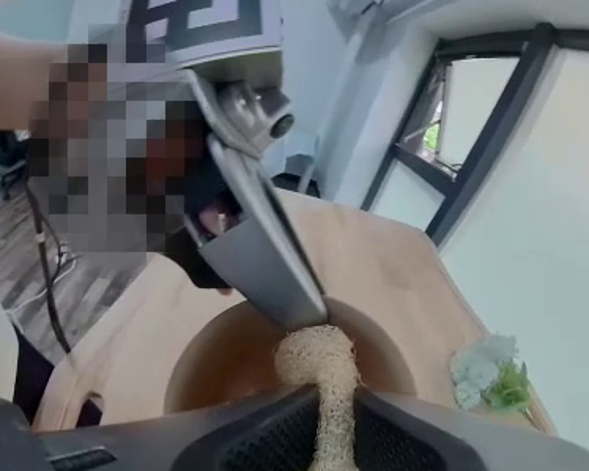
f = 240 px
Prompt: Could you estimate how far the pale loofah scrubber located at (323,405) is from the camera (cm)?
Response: 9.3 cm

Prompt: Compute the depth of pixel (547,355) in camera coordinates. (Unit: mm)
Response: 417 mm

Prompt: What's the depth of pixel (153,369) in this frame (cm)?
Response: 22.9 cm

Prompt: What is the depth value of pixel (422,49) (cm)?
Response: 128.1 cm

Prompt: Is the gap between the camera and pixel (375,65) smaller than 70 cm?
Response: no

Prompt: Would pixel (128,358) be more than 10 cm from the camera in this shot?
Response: yes

